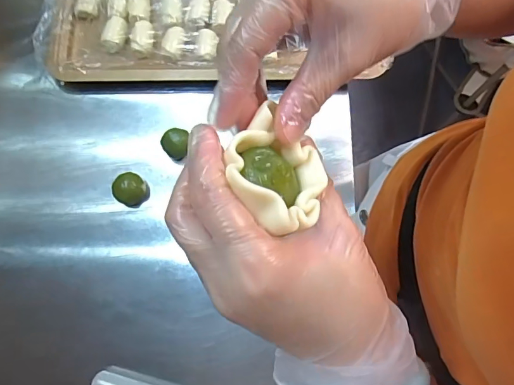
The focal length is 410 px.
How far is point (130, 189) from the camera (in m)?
0.52
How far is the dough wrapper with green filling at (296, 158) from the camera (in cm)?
18.9
